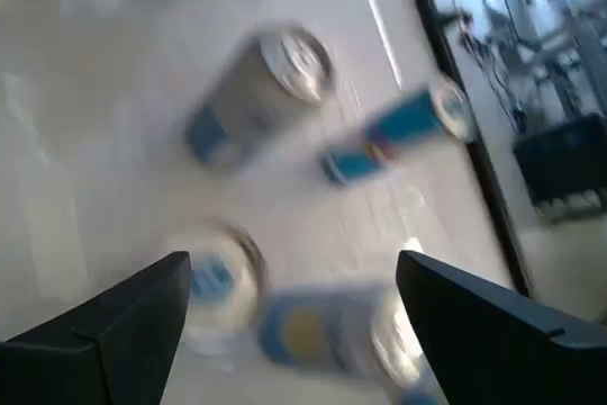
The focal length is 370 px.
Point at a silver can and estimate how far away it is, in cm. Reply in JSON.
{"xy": [275, 86], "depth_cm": 21.1}
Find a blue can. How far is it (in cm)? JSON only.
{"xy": [433, 111], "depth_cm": 27.3}
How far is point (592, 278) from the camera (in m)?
2.594
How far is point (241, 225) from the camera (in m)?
0.312
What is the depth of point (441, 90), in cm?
28.2
